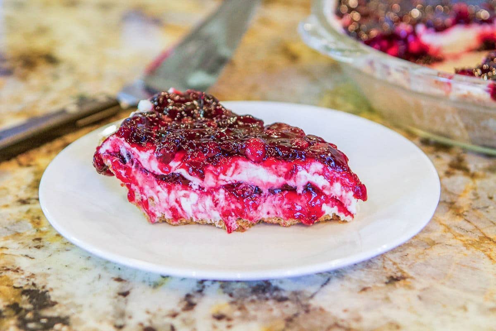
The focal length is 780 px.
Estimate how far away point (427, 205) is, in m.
0.360
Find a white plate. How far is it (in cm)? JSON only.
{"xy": [260, 244], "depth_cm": 35.6}
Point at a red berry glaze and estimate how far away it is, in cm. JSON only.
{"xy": [218, 134], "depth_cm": 37.5}
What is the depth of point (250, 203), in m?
0.368
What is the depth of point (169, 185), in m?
0.371
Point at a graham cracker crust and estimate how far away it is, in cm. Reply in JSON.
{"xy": [247, 223], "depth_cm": 37.0}
